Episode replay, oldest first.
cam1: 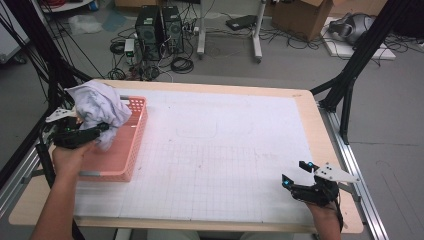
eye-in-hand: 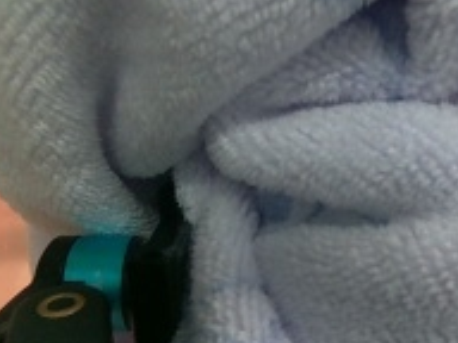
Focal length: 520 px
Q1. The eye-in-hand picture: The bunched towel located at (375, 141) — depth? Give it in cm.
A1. 6.0

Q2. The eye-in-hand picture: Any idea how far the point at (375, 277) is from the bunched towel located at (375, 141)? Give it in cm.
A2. 1.6

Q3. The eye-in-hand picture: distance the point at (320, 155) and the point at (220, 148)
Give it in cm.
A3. 1.4

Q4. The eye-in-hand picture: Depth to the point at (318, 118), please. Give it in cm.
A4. 6.4

